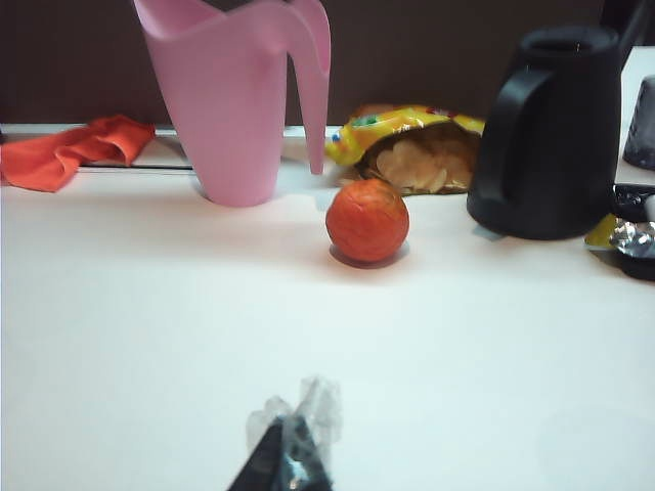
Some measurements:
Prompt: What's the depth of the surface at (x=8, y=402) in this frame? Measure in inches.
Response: The surface at (x=8, y=402) sits about 12.0in away.

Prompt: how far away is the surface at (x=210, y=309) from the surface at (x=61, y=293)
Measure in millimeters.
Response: Around 139mm, point to point.

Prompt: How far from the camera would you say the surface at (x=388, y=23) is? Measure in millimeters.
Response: It's roughly 609mm from the lens.

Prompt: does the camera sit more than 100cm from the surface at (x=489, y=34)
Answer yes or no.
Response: no

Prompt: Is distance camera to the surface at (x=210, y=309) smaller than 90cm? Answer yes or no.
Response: yes

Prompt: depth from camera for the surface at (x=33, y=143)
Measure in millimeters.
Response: Roughly 649mm from the viewpoint.

